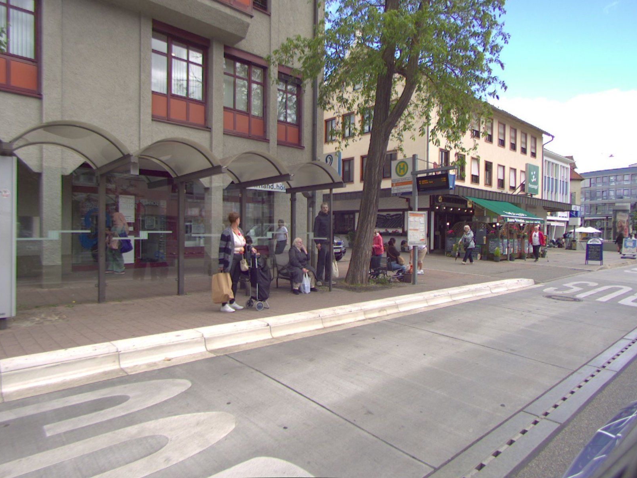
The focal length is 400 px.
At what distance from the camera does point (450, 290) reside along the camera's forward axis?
898cm

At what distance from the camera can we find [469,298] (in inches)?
351

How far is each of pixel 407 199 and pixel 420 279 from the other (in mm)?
12602

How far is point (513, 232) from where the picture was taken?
20.7 metres

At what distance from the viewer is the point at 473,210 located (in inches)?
1026

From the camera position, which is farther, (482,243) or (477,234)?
(482,243)

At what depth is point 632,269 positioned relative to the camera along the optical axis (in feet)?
58.8

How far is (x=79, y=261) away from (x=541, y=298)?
13447 mm

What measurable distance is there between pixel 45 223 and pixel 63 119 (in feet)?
13.5

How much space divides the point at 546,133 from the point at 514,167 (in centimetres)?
722

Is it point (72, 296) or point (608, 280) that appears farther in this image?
point (608, 280)

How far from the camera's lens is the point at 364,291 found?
8935 millimetres

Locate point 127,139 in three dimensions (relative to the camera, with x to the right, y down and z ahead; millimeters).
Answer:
(-4608, -2315, 9233)

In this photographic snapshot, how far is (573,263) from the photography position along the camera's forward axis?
18669 millimetres

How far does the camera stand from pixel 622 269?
677 inches

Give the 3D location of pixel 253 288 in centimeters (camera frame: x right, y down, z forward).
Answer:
(-111, 81, 665)

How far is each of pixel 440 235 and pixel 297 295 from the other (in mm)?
19155

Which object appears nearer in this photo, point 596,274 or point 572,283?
point 572,283

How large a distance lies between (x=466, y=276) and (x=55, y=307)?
11.1 metres

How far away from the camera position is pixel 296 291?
8612 millimetres

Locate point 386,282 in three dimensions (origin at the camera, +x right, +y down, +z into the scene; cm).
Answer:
(182, 111, 1075)

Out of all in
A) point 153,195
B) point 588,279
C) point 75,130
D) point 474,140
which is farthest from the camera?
point 474,140

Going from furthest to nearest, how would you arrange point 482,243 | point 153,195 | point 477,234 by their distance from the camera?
point 482,243
point 477,234
point 153,195
